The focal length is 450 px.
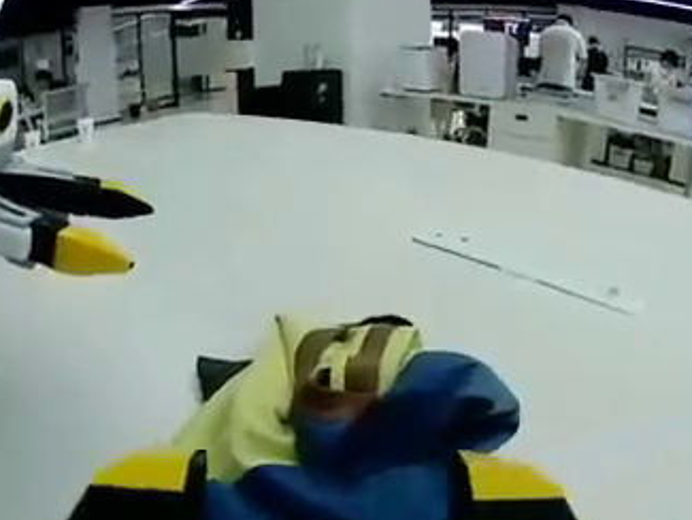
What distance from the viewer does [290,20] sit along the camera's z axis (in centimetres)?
286.7

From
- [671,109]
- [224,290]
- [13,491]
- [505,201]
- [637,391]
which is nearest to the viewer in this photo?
[13,491]

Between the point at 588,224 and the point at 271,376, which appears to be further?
the point at 588,224

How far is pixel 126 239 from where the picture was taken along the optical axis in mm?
564

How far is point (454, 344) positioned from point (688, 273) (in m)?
0.38

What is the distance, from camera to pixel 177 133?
1.38m

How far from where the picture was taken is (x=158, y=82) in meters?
5.95

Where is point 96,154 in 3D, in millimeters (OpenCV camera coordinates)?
(-725, -306, 1139)

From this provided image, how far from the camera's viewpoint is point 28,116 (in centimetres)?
383.8

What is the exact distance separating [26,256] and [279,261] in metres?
0.31

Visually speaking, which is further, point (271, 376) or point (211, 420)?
point (271, 376)

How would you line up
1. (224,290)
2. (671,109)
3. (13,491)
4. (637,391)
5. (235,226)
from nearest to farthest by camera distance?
1. (13,491)
2. (637,391)
3. (224,290)
4. (235,226)
5. (671,109)

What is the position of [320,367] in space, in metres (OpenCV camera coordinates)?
(-0.014, 0.063, 0.256)

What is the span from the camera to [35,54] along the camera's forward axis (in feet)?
15.61

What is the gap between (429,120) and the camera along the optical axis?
312.8 centimetres

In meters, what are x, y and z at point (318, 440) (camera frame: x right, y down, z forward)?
(-0.013, 0.092, 0.215)

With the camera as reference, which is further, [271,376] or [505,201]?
[505,201]

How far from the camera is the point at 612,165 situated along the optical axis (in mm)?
3993

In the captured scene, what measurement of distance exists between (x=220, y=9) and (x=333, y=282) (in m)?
6.57

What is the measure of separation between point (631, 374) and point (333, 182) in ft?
1.97

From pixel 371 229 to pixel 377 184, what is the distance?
0.686ft

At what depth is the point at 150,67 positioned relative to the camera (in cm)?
581.0

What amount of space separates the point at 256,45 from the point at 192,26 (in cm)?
330.1
